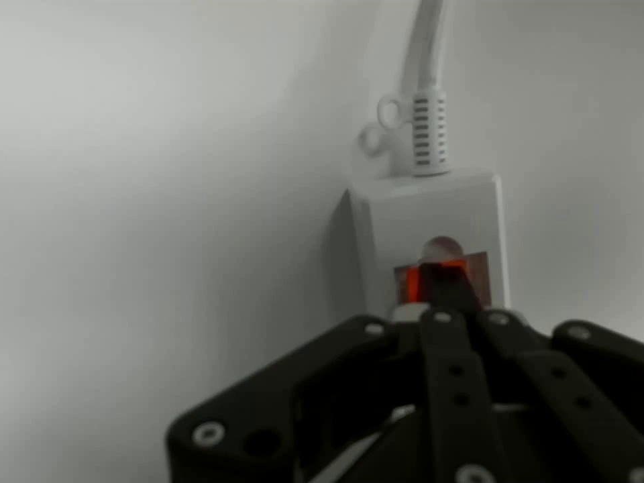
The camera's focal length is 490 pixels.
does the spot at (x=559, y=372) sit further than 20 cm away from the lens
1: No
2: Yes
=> 1
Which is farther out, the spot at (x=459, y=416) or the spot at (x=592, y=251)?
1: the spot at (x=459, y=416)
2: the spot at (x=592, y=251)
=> 2
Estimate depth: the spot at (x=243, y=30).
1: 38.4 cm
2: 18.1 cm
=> 2
